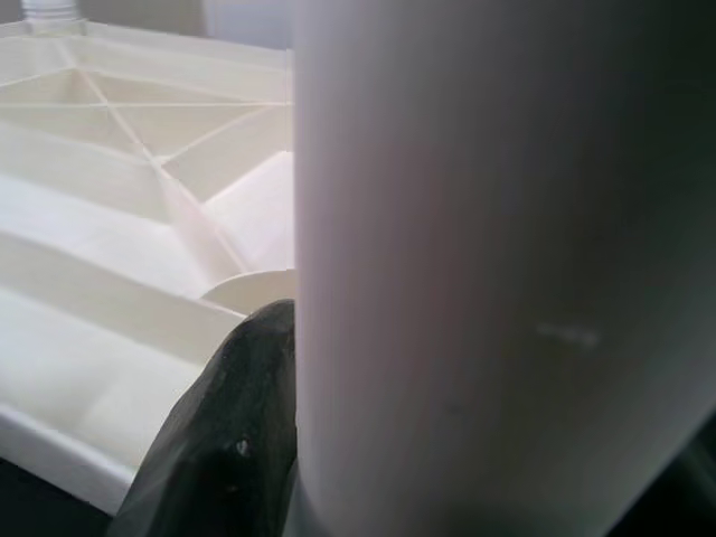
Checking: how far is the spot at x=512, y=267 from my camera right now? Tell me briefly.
Close to 5.5 cm.
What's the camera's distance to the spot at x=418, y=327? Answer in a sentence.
The camera is 6.1 cm from the spot at x=418, y=327.
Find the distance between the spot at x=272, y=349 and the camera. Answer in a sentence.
The spot at x=272, y=349 sits about 6.9 cm away.
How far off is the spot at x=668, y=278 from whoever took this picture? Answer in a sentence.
Its depth is about 5.6 cm.
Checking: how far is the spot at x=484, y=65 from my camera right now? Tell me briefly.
Approximately 4.8 cm.
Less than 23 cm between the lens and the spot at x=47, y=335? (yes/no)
yes
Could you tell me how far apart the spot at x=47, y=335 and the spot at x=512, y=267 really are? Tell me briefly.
About 13.5 cm.
